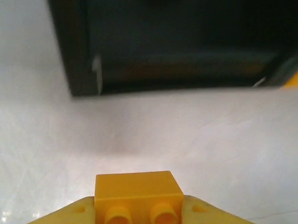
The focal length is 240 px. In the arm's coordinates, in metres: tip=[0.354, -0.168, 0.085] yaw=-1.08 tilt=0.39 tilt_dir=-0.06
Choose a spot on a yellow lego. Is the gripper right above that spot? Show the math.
Yellow lego: pixel (137, 188)
Spot straight below the gripper: (138, 212)
Gap right in the picture ≈ -0.001 m
Gap up in the picture ≈ 0.012 m
Picture right, in the arm's axes = (cos(yaw), sin(yaw)) = (cos(-1.08), sin(-1.08)) = (0.471, -0.882)
Picture up, in the arm's axes = (-sin(yaw), cos(yaw)) = (0.882, 0.471)
Move = gap right · picture right + gap up · picture up = -0.001 · (0.471, -0.882) + 0.012 · (0.882, 0.471) = (0.010, 0.007) m
Target = tip + move = (0.354, -0.168) + (0.010, 0.007) = (0.364, -0.161) m
Length of the move = √(0.010² + 0.007²) = 0.012 m
Lined up (within 0.02 m)? 0.012 < 0.02, so yes
